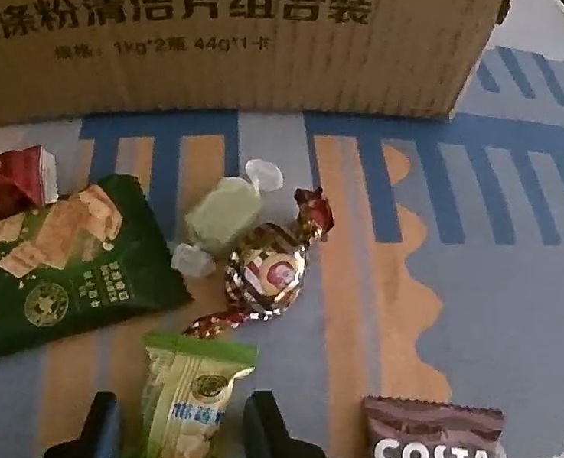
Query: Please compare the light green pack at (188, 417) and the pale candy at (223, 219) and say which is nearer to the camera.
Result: The light green pack.
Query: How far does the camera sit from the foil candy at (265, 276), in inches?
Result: Approx. 5.0 in.
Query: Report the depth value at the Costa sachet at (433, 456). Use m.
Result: Approx. 0.114 m.
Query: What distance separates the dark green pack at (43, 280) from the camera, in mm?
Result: Approx. 127 mm.
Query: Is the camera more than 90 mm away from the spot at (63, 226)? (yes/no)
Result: Yes.
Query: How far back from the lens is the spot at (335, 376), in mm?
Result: Approx. 131 mm.
